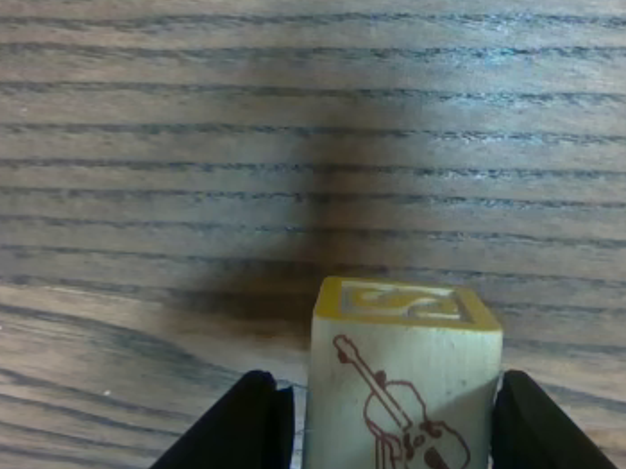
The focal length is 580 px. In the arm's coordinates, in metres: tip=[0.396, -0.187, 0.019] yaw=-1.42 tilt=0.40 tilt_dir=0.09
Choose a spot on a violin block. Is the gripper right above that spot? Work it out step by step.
Violin block: at (403, 335)
Spot straight below the gripper: (365, 405)
Error right in the image ~ 0.005 m
Error up in the image ~ 0.013 m
Image right, in the arm's axes = (cos(yaw), sin(yaw)) = (cos(-1.42), sin(-1.42)) = (0.150, -0.989)
Image up, in the arm's axes = (-sin(yaw), cos(yaw)) = (0.989, 0.150)
Move = error right * image right + error up * image up = 0.005 * (0.150, -0.989) + 0.013 * (0.989, 0.150) = (0.014, -0.003) m
Target = tip + move = (0.396, -0.187) + (0.014, -0.003) = (0.410, -0.190) m
Length of the move = sqrt(0.014**2 + (-0.003)**2) = 0.014 m
Lined up (within 0.02 m)? 0.014 < 0.02, so yes
